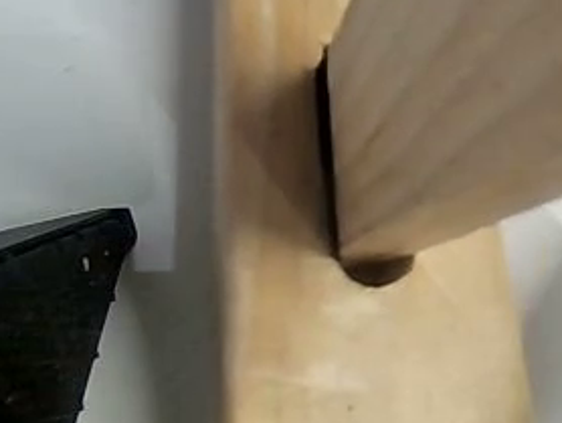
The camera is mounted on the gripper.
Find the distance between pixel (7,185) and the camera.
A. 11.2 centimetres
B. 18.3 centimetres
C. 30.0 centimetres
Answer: A. 11.2 centimetres
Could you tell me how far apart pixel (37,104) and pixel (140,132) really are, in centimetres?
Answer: 1.8 centimetres
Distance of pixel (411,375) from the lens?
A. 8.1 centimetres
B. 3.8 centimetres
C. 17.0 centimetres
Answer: A. 8.1 centimetres
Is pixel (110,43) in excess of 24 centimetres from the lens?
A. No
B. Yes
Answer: A. No
